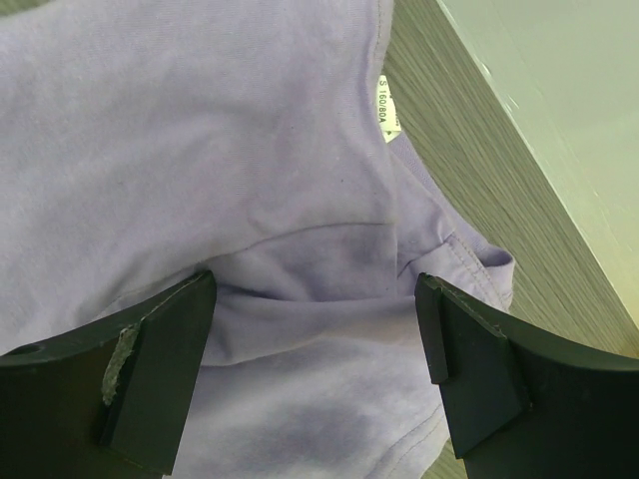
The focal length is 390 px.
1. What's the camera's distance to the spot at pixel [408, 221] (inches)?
7.2 in.
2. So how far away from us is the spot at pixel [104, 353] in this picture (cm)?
7.8 cm.
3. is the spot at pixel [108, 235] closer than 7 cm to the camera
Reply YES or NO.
NO.
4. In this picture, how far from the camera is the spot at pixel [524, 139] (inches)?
9.3 in.
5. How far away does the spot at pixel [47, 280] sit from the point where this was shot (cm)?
12.9 cm.
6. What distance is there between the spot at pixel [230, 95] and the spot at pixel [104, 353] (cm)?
10.4 cm.
